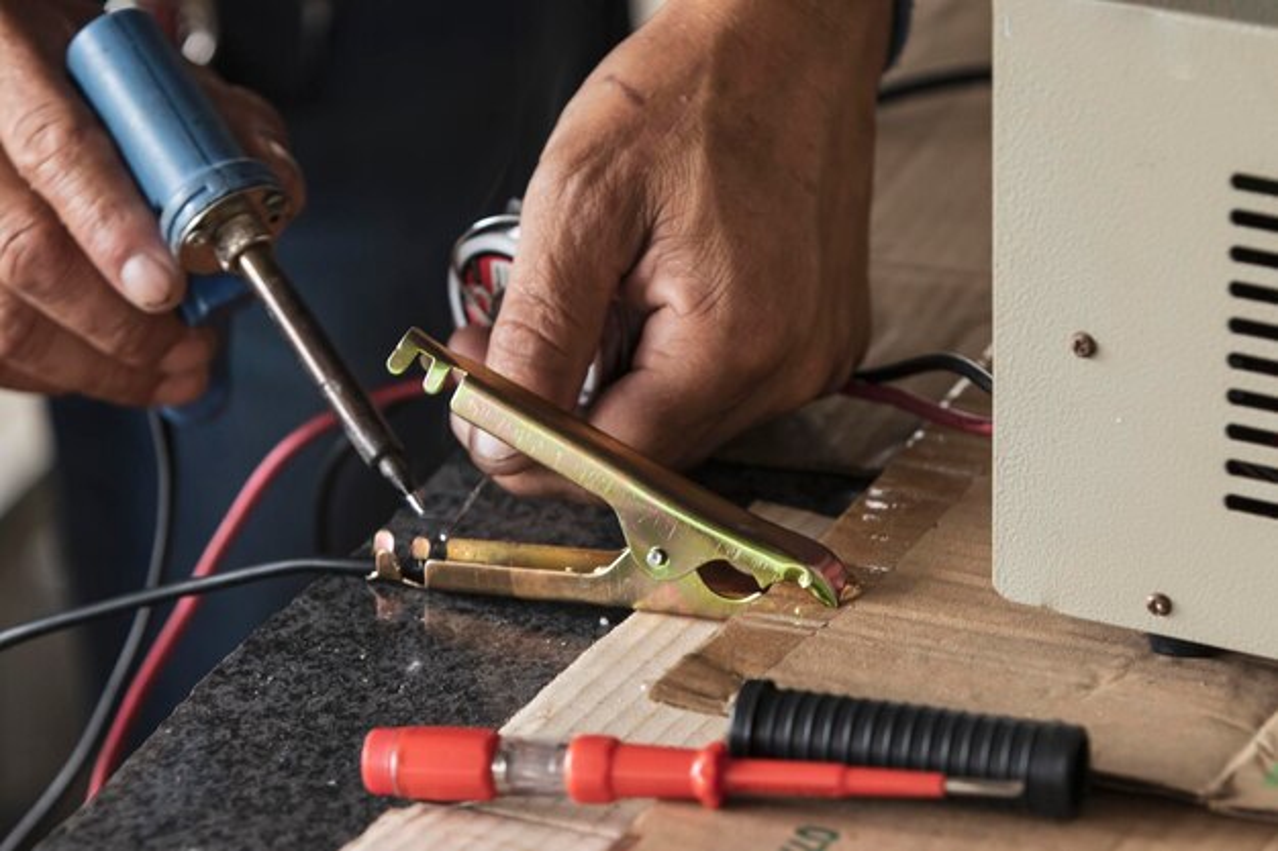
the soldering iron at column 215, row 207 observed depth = 39.3 inches.
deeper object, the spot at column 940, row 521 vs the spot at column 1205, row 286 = The spot at column 940, row 521.
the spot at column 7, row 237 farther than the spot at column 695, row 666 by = 7.1 inches.
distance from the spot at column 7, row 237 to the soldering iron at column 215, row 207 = 4.3 inches.
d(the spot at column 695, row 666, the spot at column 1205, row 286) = 7.3 inches.
